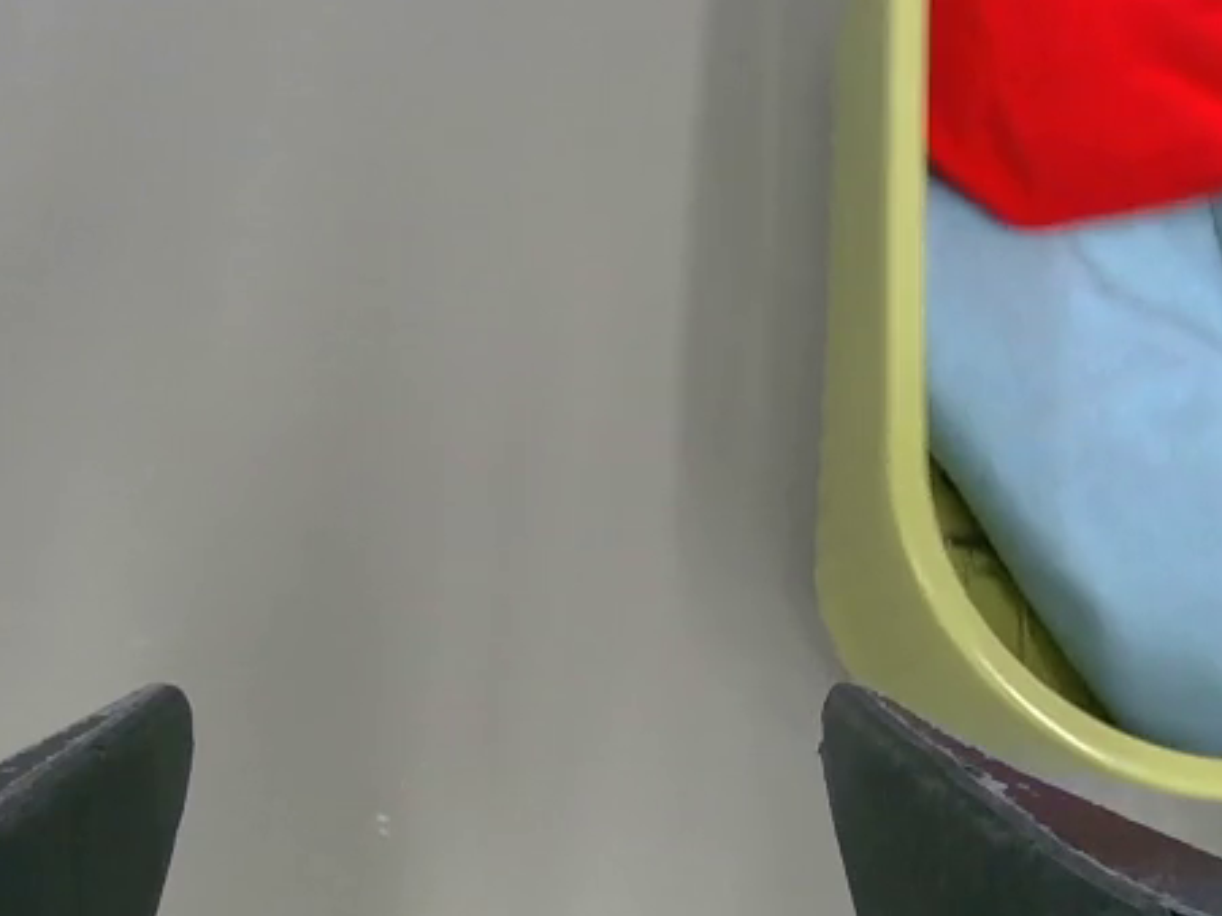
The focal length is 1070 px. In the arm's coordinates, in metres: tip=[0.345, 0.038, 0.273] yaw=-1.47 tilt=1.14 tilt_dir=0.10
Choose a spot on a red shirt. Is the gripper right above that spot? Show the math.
Red shirt: at (1128, 39)
Spot straight below the gripper: (522, 798)
Offset right in the picture ~ 0.200 m
Offset up in the picture ~ 0.235 m
Picture right, in the arm's axes = (cos(yaw), sin(yaw)) = (cos(-1.47), sin(-1.47)) = (0.101, -0.995)
Picture up, in the arm's axes = (-sin(yaw), cos(yaw)) = (0.995, 0.101)
Move = offset right * picture right + offset up * picture up = 0.200 * (0.101, -0.995) + 0.235 * (0.995, 0.101) = (0.254, -0.175) m
Target = tip + move = (0.345, 0.038) + (0.254, -0.175) = (0.599, -0.137) m
Length of the move = sqrt(0.254**2 + (-0.175)**2) = 0.308 m
Lined up (within 0.02 m)? 0.308 >= 0.02, so no
